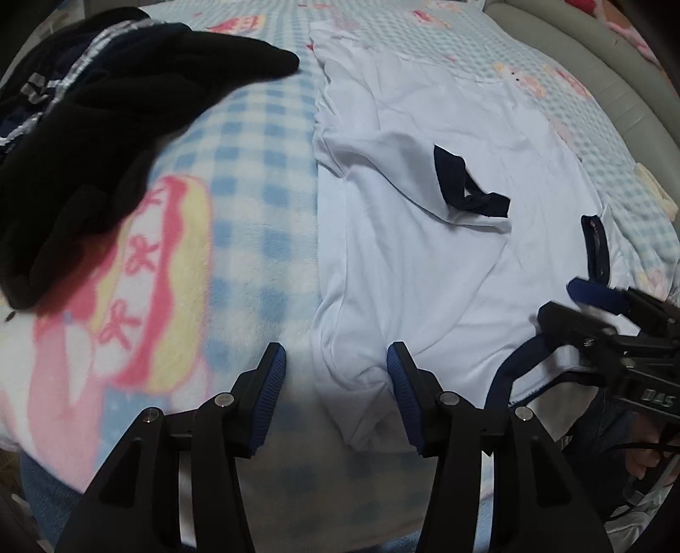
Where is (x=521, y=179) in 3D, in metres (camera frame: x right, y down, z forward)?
(0.182, -0.099, 0.192)

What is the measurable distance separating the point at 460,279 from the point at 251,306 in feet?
0.365

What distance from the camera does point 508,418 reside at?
0.064 m

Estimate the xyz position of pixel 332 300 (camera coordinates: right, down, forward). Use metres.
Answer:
(0.000, 0.009, 0.121)

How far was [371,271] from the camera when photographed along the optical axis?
0.129 metres

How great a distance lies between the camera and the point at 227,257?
118 millimetres

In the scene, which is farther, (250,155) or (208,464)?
(250,155)

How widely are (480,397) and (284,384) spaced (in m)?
0.103

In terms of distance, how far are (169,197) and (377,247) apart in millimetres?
124

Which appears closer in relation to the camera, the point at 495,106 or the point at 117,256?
the point at 117,256

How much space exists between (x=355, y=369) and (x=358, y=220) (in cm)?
7.7

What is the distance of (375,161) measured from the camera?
142mm

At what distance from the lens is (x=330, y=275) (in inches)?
4.92

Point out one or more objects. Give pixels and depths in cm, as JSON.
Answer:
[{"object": "blue checked blanket", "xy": [263, 178], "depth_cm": 14.0}]

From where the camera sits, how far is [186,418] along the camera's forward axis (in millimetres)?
71

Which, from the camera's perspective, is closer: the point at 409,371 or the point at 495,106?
the point at 409,371

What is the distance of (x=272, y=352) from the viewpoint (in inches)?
4.00

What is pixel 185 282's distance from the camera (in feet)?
0.358
